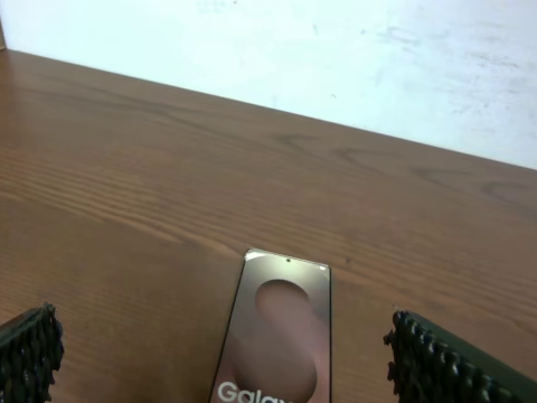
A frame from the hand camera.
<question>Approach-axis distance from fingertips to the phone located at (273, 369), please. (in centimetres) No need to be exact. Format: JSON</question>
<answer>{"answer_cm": 10}</answer>
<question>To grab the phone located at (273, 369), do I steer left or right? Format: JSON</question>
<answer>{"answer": "right"}</answer>
